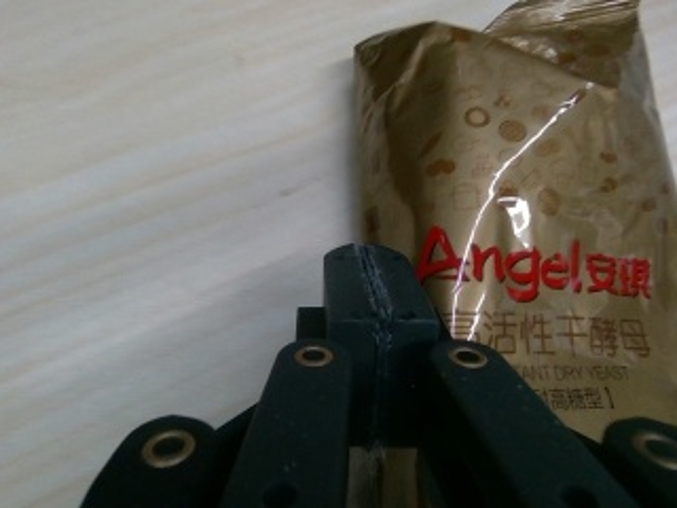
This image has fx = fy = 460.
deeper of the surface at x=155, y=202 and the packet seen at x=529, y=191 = The surface at x=155, y=202
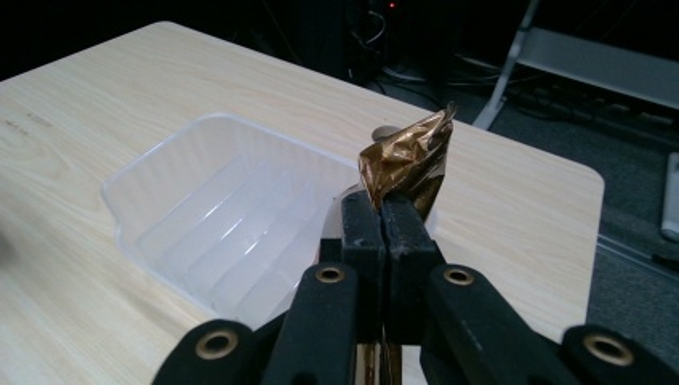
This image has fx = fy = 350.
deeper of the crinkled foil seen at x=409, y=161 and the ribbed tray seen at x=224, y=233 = The ribbed tray
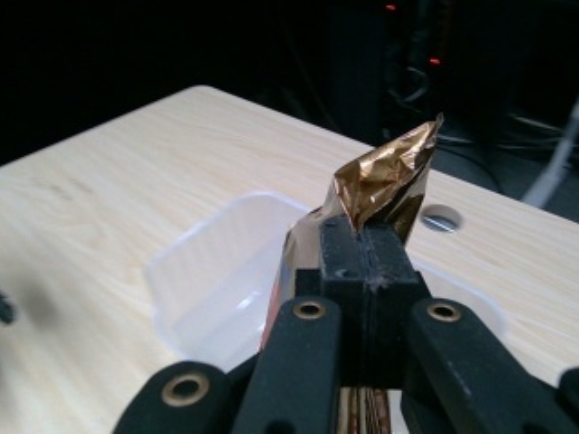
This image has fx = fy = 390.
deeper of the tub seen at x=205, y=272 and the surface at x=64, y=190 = The surface at x=64, y=190
